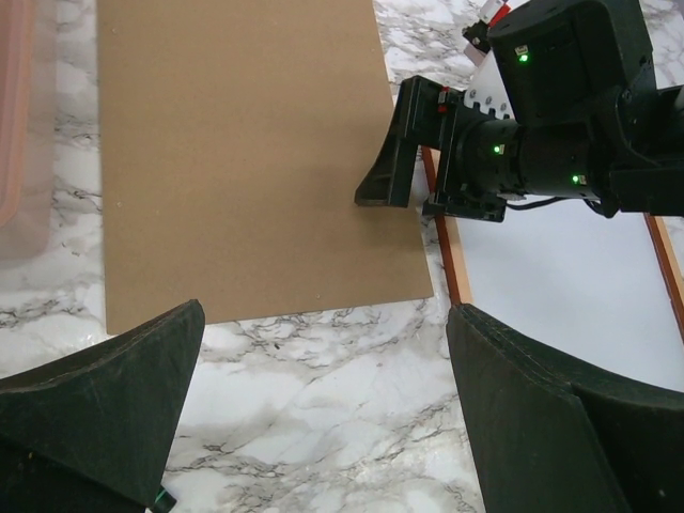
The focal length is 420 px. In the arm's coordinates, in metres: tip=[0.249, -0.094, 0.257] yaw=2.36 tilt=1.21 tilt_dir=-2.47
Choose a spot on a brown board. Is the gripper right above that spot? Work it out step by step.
Brown board: at (246, 111)
Going straight down, the gripper lands at: (256, 364)
Offset right in the image: about -0.028 m
Offset up in the image: about 0.250 m
Image right, in the arm's axes = (cos(yaw), sin(yaw)) = (cos(2.36), sin(2.36)) = (-0.710, 0.704)
Image up, in the arm's axes = (-sin(yaw), cos(yaw)) = (-0.704, -0.710)
Move = offset right * image right + offset up * image up = -0.028 * (-0.710, 0.704) + 0.250 * (-0.704, -0.710) = (-0.156, -0.197) m
Goal = tip + move = (0.249, -0.094) + (-0.156, -0.197) = (0.093, -0.291) m
Length of the move = sqrt((-0.156)^2 + (-0.197)^2) = 0.251 m
Lined up (within 0.02 m)? 0.251 >= 0.02, so no
